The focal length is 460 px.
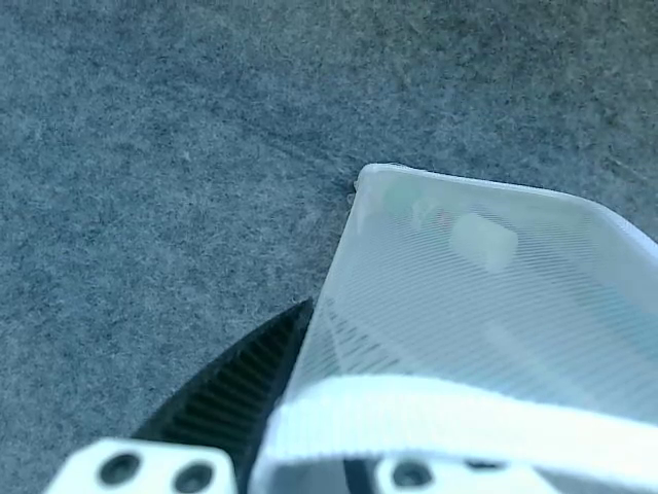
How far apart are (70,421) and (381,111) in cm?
22.0

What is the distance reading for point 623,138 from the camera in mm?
236

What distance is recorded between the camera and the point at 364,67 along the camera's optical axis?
0.771ft

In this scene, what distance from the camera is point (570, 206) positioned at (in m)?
0.23

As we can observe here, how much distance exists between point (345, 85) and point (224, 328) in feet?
0.45

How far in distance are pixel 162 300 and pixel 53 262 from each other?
57mm

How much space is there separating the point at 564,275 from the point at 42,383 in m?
0.27

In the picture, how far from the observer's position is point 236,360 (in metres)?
0.11

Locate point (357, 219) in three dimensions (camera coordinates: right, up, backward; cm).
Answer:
(1.2, 1.8, -22.6)

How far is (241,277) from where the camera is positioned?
234 mm

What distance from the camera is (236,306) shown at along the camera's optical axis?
0.766ft

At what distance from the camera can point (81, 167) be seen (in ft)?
0.76

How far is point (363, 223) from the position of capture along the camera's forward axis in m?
0.23

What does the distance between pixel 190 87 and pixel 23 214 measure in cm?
10.4

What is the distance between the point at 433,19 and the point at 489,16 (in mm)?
29

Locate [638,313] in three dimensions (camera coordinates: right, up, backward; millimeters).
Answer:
(150, -27, -228)

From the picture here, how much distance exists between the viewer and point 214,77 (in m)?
0.23

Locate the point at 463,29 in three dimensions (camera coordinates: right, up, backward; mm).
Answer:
(66, 115, -236)
